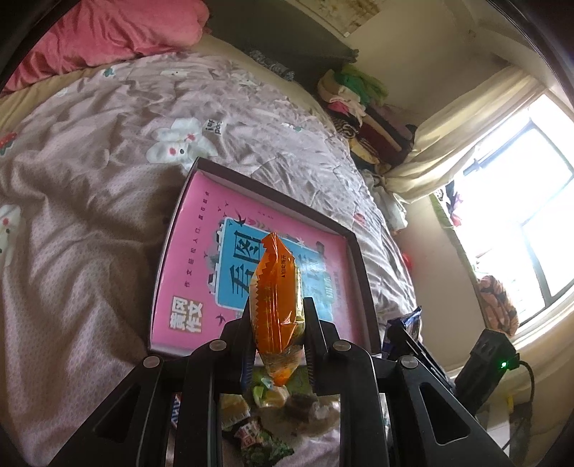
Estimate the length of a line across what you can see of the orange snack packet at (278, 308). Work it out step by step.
Physical span ≈ 2.2 cm
Endpoints: (250, 311), (303, 307)
Span in the image = √((303 - 250)² + (311 - 307)²) = 53 px
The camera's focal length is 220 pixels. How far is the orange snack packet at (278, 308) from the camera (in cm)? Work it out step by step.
Distance = focal length · physical span / span in the image = 220 · 2.2 / 53 = 9.1 cm
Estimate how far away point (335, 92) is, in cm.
136.2
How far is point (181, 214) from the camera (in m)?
0.22
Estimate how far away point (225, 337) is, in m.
0.08
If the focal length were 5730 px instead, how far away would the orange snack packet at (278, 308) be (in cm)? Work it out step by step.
Distance = focal length · physical span / span in the image = 5730 · 2.2 / 53 = 237.8 cm
